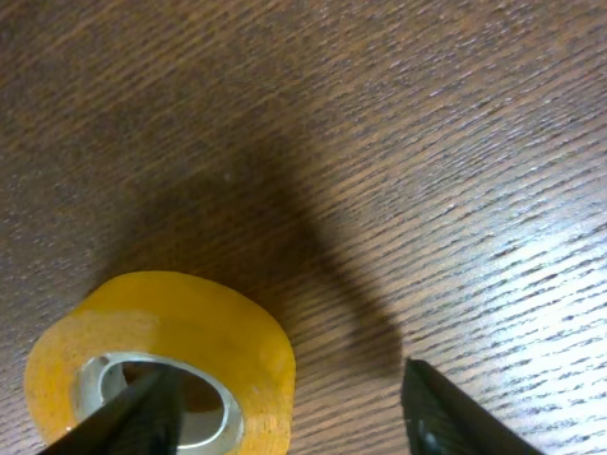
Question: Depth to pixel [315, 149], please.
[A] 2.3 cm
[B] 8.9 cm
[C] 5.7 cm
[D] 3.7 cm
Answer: B

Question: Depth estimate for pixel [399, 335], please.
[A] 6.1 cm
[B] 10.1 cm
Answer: B

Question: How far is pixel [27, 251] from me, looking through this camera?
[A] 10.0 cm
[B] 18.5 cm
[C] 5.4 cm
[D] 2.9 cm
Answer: A

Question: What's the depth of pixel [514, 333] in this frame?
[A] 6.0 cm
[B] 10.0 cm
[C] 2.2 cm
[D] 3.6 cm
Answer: B

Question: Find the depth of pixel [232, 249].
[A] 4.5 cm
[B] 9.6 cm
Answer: B

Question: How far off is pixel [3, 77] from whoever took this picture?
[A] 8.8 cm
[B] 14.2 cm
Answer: A

